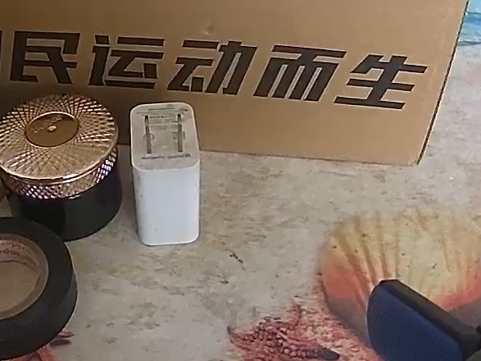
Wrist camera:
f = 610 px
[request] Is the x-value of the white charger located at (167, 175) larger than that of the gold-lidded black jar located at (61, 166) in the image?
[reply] yes
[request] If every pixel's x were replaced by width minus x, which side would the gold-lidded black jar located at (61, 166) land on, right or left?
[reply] right
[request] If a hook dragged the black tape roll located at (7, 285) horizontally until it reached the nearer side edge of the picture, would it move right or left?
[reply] left
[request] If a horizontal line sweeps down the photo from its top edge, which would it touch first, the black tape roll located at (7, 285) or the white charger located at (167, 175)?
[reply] the white charger
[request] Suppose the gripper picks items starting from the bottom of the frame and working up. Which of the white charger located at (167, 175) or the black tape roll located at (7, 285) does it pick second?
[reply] the white charger
